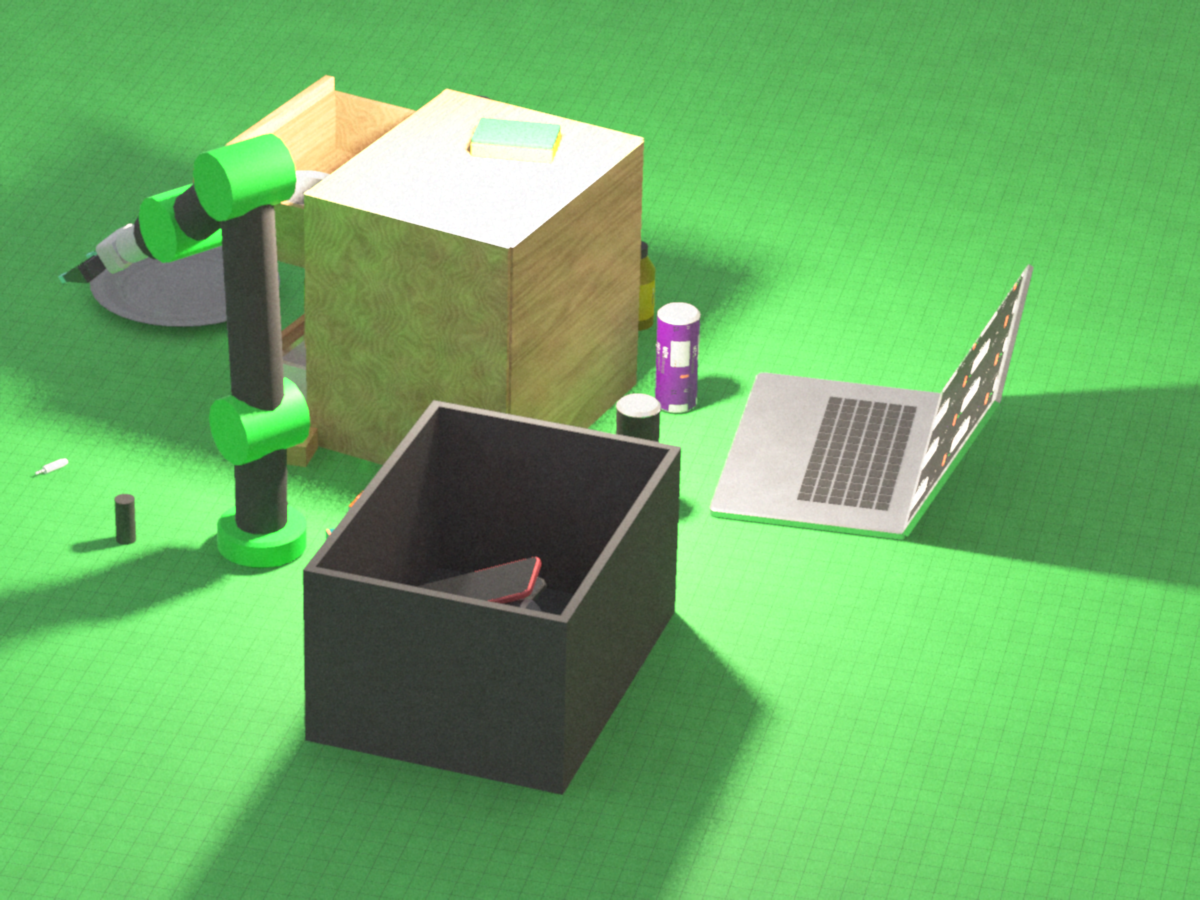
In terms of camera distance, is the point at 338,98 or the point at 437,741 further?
the point at 338,98

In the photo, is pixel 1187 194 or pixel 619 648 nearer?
pixel 619 648

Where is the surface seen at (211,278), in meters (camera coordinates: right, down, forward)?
(-0.515, -0.227, 5.513)

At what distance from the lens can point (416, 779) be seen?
4.515 meters

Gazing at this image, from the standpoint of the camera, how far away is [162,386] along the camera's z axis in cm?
526.3

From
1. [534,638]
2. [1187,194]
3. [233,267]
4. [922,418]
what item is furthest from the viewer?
[1187,194]

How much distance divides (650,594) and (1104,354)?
0.959 m

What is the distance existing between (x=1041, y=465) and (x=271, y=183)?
107.2 centimetres

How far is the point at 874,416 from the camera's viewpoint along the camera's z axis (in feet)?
17.105

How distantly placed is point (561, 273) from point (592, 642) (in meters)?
0.661

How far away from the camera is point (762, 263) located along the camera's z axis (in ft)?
18.362

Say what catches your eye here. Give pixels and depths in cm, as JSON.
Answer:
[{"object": "cylinder", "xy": [125, 519], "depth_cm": 490.8}, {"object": "sponge", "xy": [516, 140], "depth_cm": 506.2}]

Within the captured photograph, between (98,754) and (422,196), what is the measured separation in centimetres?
84.1

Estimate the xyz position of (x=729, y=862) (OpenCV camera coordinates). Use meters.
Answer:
(0.137, 0.436, 4.394)

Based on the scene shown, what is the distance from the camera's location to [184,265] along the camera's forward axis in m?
5.543

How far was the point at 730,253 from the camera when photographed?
5620 mm

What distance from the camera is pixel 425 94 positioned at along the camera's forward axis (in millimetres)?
6037

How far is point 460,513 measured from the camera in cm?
484.6
